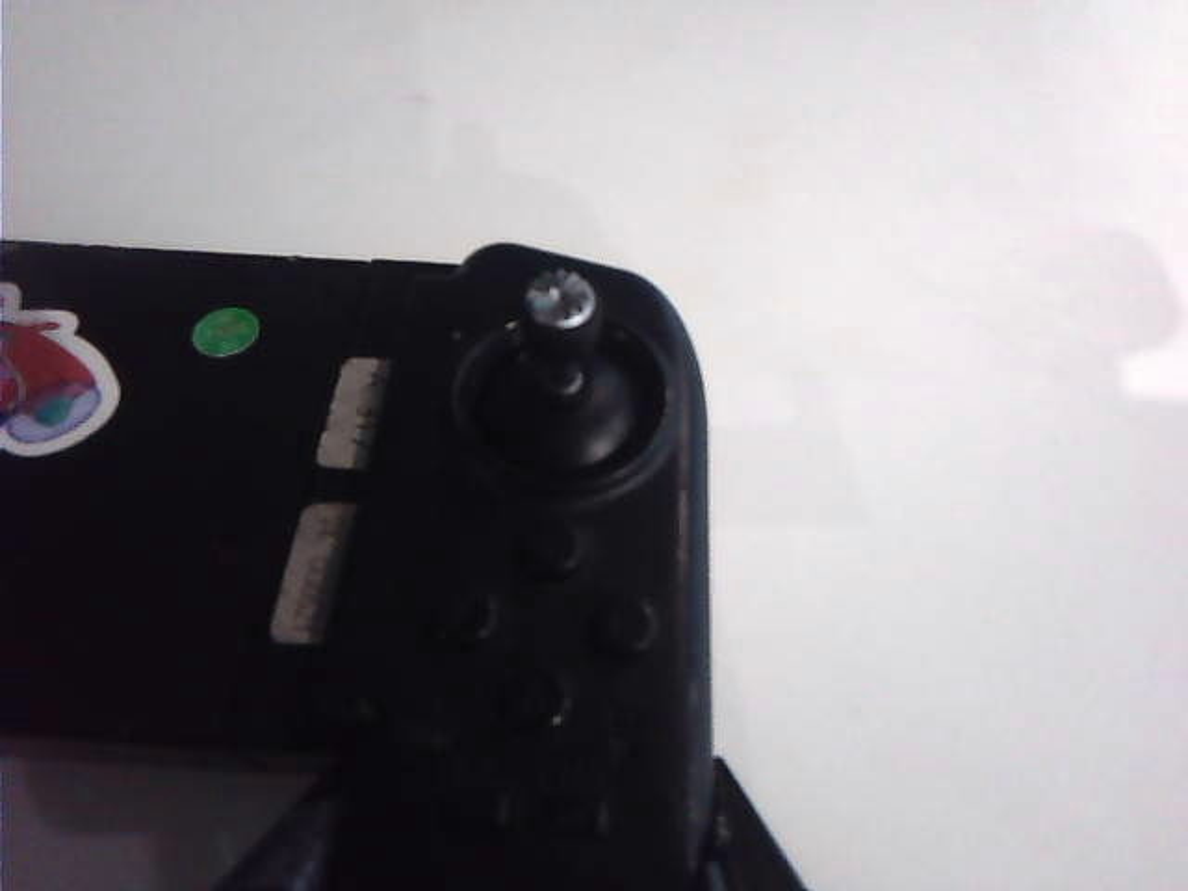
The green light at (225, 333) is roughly 1.1 centimeters across.
